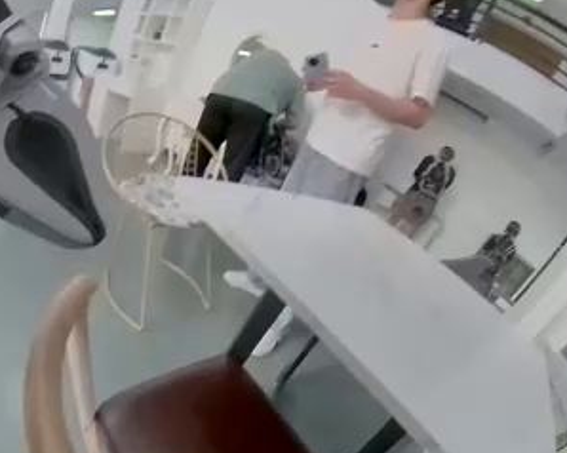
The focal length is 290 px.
greater camera distance (pixel (118,139), pixel (451,374))	pixel (118,139)
range to pixel (440,136) (m)	4.16
nearer to lens (pixel (341,170) / pixel (383,208))	pixel (341,170)
pixel (524,261) depth (m)	3.72
lens-to-pixel (318,385) distance (m)	1.14
d(pixel (118,139), pixel (524,261)) (m)	5.70
